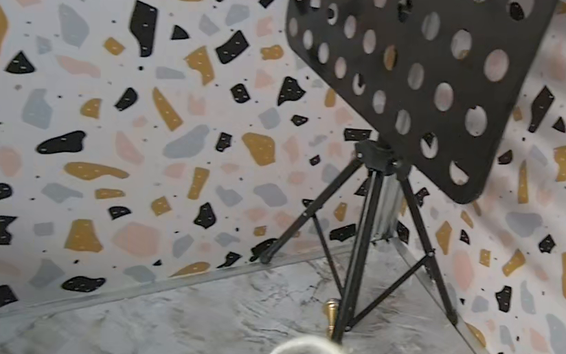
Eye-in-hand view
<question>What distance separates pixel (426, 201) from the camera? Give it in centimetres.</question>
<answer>76.4 cm</answer>
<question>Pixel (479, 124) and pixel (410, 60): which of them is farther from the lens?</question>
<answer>Pixel (410, 60)</answer>
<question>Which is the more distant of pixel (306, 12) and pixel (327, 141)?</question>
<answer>Pixel (327, 141)</answer>
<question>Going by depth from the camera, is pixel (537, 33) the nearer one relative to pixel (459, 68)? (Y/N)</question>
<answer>Y</answer>
